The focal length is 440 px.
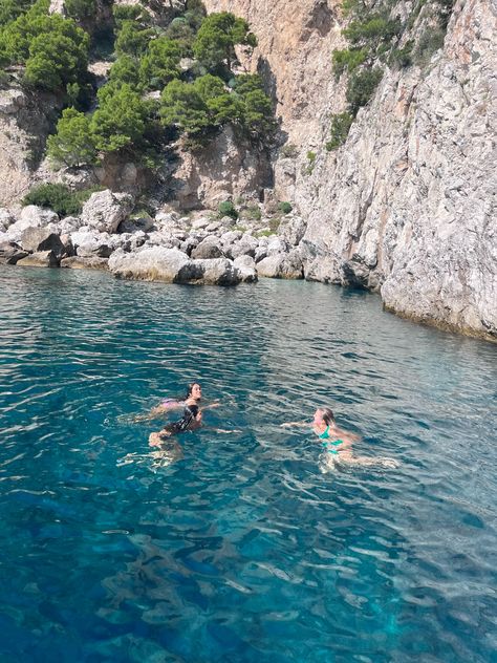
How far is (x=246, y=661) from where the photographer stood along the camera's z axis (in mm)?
4234

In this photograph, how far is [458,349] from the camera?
1859 centimetres

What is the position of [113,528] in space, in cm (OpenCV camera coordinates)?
(-186, 272, 610)

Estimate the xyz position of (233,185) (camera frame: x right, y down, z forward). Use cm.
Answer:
(-247, -2373, 7156)

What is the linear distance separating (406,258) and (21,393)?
23131mm

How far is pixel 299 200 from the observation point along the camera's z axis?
61.5m

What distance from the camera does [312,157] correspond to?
61.4m

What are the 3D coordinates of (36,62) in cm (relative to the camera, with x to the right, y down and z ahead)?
(-3072, -3891, 6381)

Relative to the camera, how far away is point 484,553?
593 centimetres

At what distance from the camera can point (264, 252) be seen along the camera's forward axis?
174ft

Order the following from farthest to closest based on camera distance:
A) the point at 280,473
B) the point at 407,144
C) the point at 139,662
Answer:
the point at 407,144, the point at 280,473, the point at 139,662

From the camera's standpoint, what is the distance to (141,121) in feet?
208

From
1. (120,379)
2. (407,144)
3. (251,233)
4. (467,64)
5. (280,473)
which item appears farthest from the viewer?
(251,233)

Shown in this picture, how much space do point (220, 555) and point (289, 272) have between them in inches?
1775

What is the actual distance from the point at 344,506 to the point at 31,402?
24.6ft

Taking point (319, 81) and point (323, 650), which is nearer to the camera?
point (323, 650)

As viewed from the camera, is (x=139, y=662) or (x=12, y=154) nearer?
(x=139, y=662)

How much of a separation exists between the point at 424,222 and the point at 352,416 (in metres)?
19.7

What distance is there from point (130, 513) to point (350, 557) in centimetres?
314

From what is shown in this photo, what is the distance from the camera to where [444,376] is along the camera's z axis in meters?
14.5

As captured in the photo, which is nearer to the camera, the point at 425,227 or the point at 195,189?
the point at 425,227

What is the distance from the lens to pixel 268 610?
4.89 meters

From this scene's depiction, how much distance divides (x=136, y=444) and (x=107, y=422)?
51.9 inches
